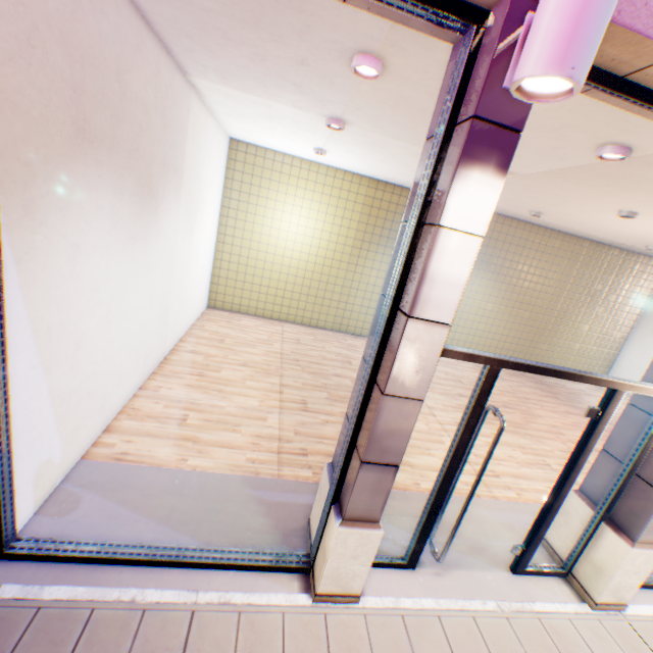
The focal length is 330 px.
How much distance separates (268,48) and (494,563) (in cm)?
571

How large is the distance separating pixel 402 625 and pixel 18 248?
406 centimetres

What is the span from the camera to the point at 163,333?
18.5ft

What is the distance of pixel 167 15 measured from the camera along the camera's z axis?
295cm

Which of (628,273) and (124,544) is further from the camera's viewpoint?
(628,273)

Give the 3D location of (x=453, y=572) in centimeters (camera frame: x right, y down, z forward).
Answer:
(128, 249, 330)

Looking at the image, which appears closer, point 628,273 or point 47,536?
point 47,536

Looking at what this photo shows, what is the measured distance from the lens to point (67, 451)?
10.6 ft

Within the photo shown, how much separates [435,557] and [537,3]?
4.15 metres

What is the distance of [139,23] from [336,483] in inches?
178

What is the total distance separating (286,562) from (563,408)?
8491 millimetres

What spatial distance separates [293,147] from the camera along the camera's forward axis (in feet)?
23.7

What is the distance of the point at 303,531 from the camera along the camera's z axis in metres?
3.35

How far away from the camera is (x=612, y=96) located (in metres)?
2.08

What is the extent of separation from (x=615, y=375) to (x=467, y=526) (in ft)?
37.6

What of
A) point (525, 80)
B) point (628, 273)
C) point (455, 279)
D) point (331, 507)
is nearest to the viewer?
point (525, 80)

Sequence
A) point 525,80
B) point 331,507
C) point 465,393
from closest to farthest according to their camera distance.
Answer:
point 525,80 < point 331,507 < point 465,393

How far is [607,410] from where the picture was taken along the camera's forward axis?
2.88 meters

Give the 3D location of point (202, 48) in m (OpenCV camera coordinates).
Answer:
(-1.31, -2.93, 3.44)

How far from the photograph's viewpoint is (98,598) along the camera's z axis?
242cm

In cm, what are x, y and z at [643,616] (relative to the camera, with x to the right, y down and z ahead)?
(324, 297, 334)

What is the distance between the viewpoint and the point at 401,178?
7.62m

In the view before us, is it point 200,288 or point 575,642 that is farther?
point 200,288
